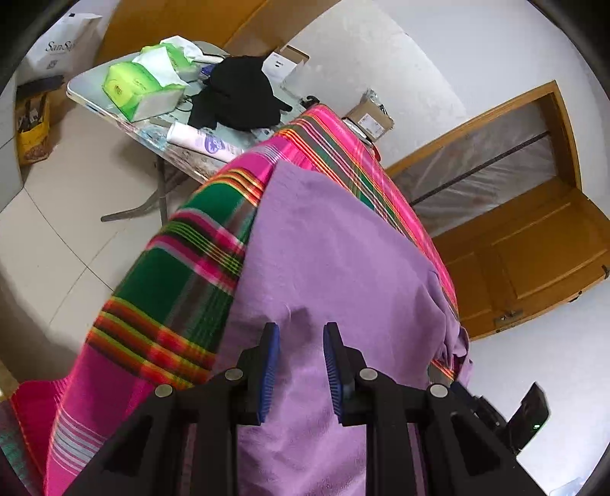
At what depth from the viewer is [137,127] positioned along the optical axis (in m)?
0.24

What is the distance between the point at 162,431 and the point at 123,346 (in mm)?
60

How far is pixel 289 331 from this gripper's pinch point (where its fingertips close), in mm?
23

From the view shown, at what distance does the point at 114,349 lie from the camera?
0.262 ft

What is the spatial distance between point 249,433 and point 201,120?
16.91 inches

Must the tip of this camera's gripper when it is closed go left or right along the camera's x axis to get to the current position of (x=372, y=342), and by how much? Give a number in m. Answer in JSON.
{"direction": "right", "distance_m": 0.067}

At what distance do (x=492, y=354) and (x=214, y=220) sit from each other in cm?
156.5

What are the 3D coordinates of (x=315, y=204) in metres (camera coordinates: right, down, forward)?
(0.012, -0.060, 0.214)

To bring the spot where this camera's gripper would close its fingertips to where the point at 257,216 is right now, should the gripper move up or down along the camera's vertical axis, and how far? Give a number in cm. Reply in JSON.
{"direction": "up", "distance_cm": 7.2}

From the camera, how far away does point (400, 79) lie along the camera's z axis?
84.5 centimetres

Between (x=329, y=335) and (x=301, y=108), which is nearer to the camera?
(x=329, y=335)

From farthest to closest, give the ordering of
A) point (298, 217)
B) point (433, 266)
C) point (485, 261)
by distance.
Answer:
point (485, 261) → point (433, 266) → point (298, 217)

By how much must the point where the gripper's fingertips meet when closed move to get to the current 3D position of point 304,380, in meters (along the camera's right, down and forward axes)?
(0.001, 0.039, 0.012)

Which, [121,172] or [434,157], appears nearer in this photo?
[121,172]

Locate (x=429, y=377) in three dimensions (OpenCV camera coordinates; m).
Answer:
(0.209, 0.179, 0.314)

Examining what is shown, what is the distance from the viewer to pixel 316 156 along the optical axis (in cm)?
28.8

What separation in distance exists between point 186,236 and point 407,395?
0.14 meters

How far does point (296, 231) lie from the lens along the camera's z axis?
0.19m

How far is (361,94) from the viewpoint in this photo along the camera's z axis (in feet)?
3.18

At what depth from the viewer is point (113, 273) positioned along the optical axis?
1.951 feet

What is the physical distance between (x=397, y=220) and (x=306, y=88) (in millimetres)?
1058

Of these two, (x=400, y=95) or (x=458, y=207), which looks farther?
(x=458, y=207)

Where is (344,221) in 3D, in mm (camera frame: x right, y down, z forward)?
(45, -50, 244)

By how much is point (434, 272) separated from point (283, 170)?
1.132 ft

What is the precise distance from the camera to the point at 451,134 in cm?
95.2

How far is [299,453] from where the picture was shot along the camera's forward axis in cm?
11.3

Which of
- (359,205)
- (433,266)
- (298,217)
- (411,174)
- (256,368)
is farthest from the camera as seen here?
(411,174)
